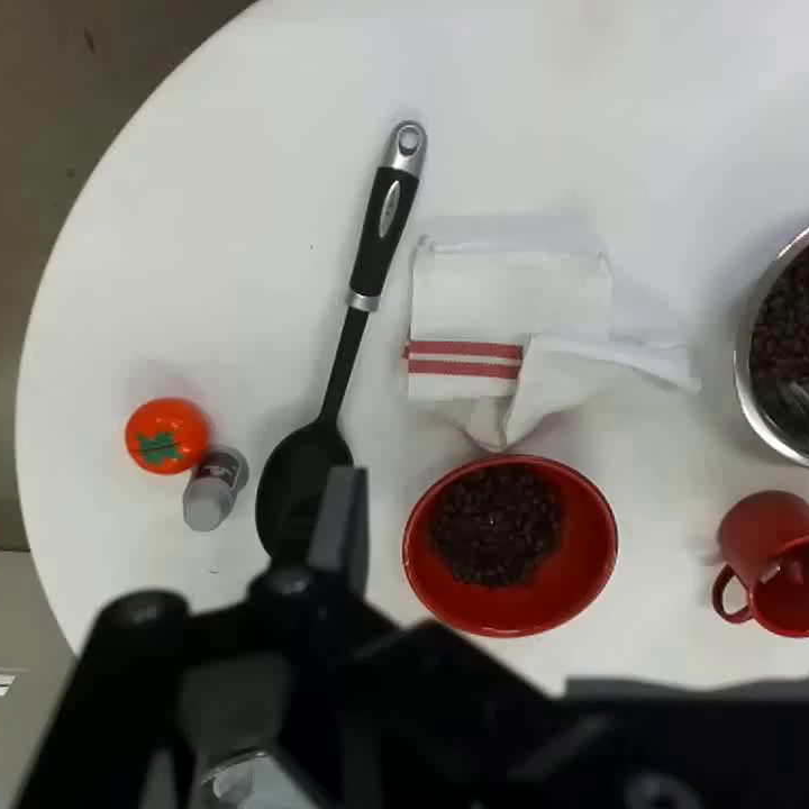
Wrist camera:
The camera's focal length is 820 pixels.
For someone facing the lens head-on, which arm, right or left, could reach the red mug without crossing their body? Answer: Left.
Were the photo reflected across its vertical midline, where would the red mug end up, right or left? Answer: Left.
